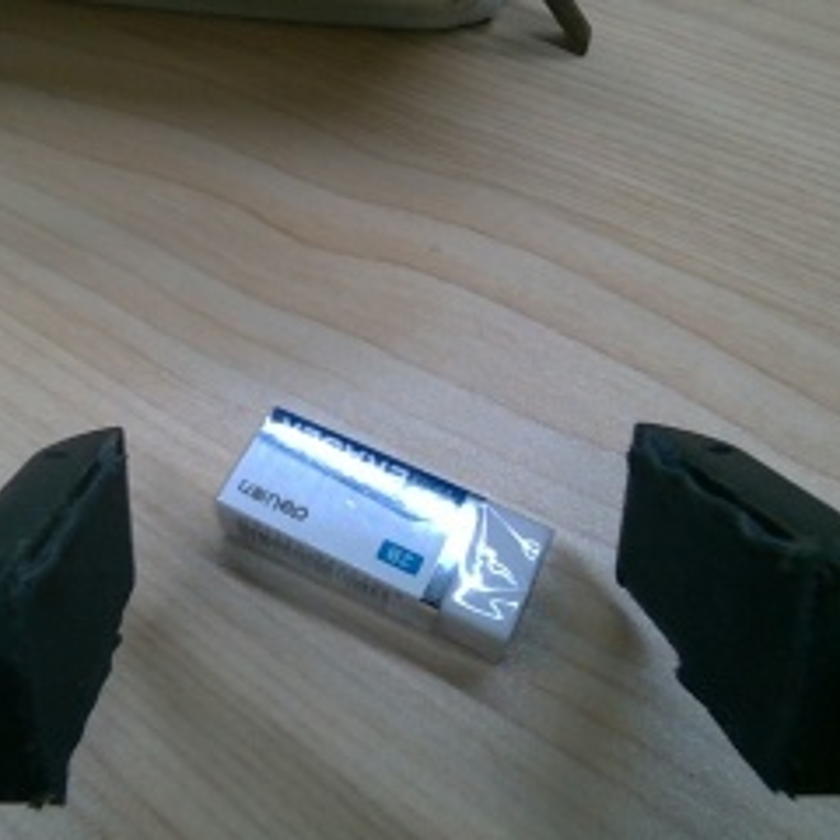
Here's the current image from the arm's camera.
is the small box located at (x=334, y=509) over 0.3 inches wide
yes
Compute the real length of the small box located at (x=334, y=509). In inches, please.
approx. 1.7 inches
